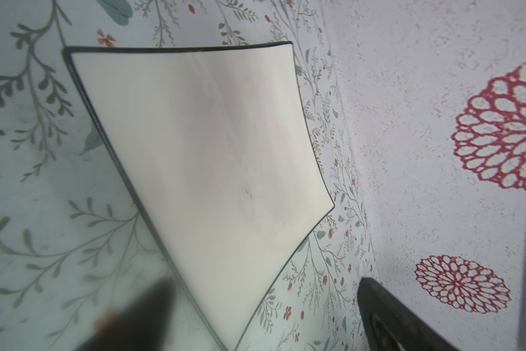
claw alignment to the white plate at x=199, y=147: Left by 5.3 centimetres / up by 3.5 centimetres
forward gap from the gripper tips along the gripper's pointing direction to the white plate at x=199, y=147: 9.4 centimetres
